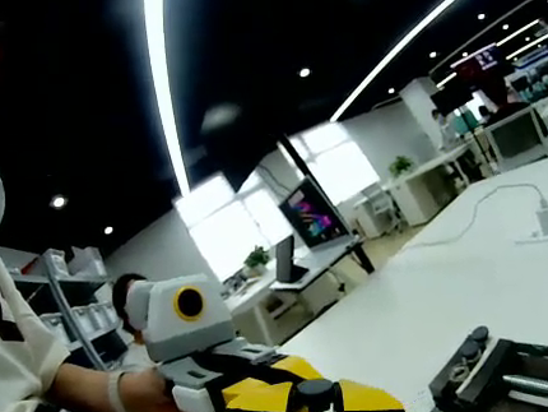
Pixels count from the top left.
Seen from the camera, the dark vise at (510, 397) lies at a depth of 125 mm.
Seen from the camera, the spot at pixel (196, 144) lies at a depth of 3674 mm.
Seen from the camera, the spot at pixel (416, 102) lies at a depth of 4863 mm.
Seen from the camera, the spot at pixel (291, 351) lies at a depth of 573 mm.
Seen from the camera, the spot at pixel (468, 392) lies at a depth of 144 mm.
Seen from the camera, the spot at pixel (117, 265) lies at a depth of 4058 mm.
